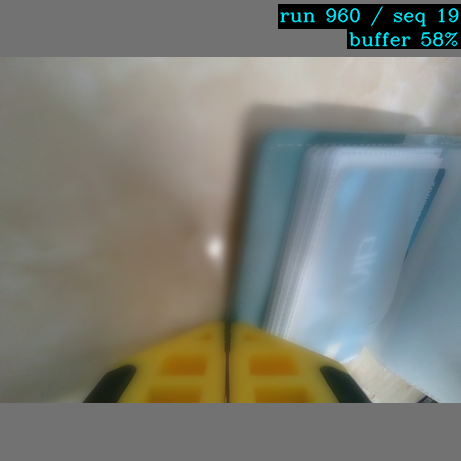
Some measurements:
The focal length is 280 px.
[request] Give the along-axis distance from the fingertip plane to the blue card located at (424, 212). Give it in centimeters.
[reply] 2.3 cm
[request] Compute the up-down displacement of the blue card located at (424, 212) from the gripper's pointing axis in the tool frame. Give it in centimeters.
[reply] up by 3.5 cm
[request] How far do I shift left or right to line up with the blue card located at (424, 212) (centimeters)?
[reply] right by 6.9 cm
